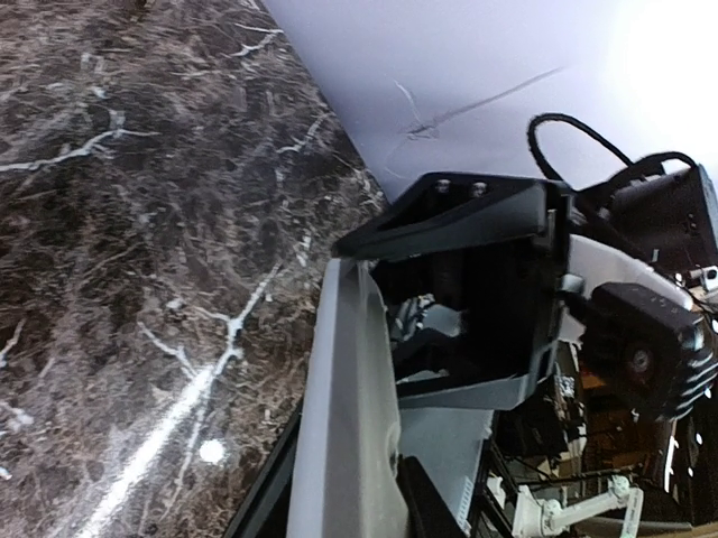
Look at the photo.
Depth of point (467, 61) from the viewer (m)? 0.565m
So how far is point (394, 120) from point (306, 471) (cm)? 69.4cm
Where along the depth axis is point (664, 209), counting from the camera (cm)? 14.8cm
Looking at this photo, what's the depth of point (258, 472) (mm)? 329mm
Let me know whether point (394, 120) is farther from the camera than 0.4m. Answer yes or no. Yes
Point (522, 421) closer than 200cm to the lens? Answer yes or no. No
